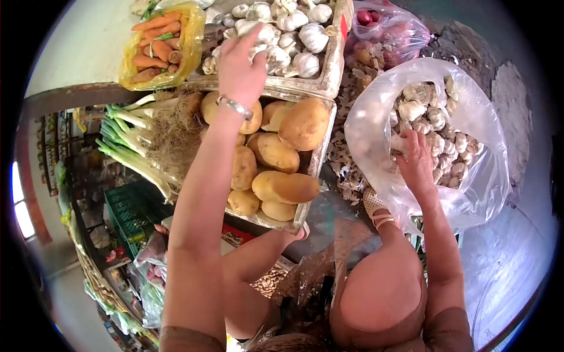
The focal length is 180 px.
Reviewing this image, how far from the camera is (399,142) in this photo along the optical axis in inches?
13.69

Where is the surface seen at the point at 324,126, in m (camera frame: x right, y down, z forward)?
(0.058, -0.082, 0.287)

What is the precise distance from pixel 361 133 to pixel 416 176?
0.15m

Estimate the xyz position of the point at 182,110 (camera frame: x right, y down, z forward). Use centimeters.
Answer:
(-24.7, -15.3, 34.7)

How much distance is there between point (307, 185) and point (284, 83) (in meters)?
0.20

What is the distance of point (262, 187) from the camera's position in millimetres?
354

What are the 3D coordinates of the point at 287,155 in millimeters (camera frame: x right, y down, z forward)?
(-2, -41, 358)

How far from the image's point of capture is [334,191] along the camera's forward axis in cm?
61.4

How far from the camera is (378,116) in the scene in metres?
0.34

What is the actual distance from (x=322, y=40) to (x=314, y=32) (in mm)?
22

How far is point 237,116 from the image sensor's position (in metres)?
0.22

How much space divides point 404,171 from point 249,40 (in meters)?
0.38

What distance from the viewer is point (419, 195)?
0.29m

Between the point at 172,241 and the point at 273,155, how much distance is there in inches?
9.74

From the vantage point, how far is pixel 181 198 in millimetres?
221

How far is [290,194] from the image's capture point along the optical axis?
0.34m

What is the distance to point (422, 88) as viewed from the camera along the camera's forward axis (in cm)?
26.6

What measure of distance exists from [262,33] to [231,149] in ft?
0.67
